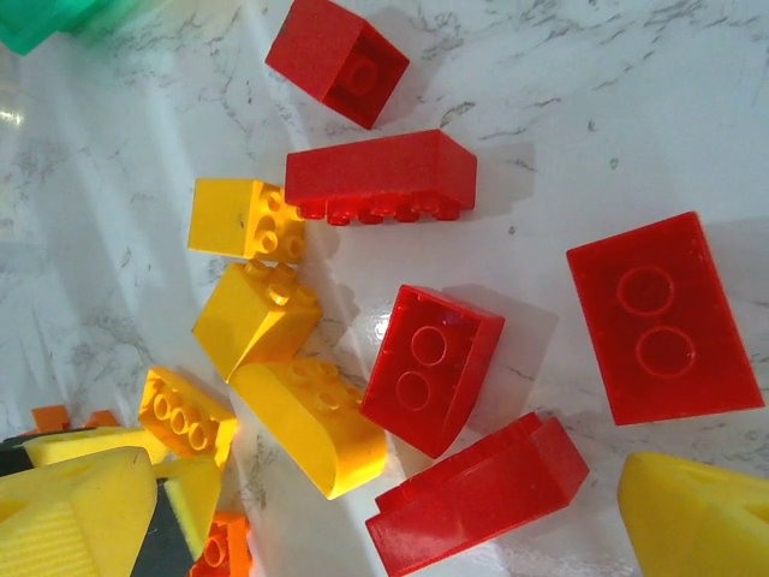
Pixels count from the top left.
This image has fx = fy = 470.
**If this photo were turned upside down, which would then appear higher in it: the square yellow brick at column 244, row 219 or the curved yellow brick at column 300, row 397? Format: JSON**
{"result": "the curved yellow brick"}

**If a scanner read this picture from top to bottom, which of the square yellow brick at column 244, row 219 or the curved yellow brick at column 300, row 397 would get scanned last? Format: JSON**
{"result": "the curved yellow brick"}

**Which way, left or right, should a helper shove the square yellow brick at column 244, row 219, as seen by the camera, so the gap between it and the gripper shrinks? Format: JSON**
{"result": "right"}

